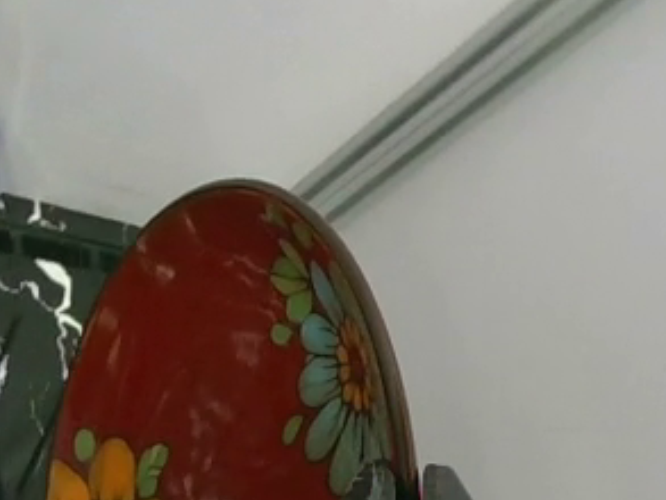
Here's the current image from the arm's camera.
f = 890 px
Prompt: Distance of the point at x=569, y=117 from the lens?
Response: 477 mm

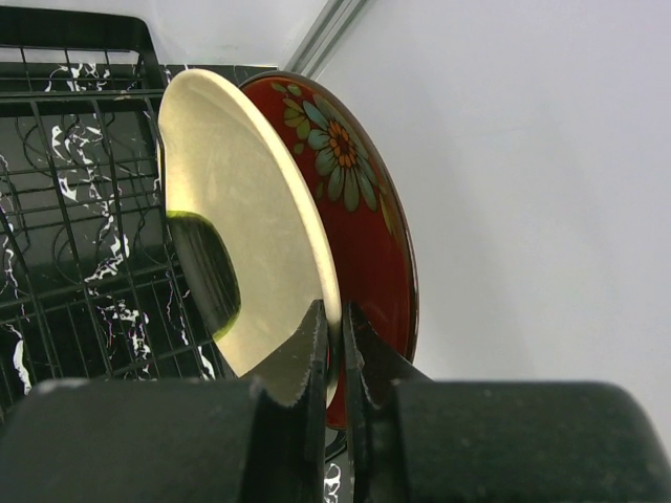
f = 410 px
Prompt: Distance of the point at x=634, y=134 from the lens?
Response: 283 mm

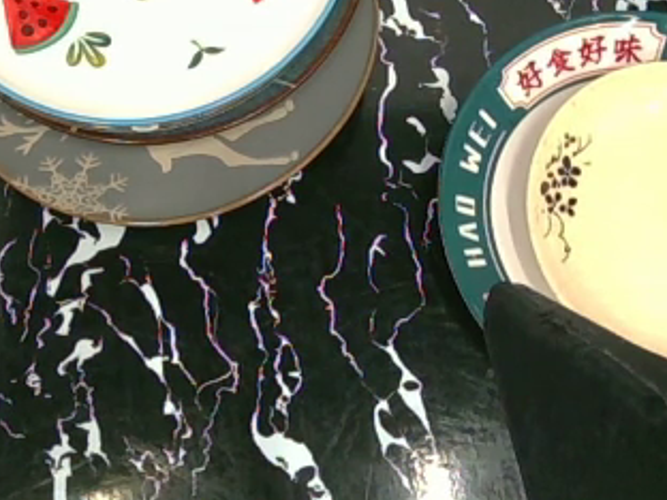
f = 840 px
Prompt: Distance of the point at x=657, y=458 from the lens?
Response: 94 mm

